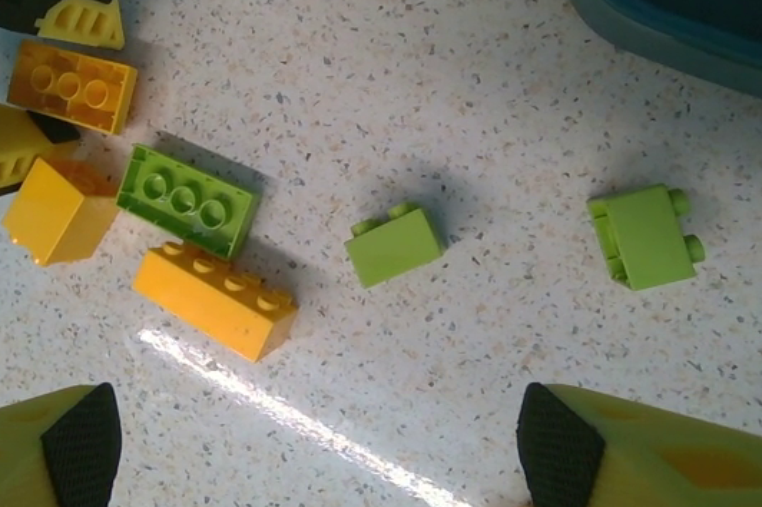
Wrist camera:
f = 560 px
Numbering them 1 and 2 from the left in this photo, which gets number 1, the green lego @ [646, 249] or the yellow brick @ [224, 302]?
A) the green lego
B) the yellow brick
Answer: B)
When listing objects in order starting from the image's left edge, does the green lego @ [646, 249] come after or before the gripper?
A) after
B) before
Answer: A)
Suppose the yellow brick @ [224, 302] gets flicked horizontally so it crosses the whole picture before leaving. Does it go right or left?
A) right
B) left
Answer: A)
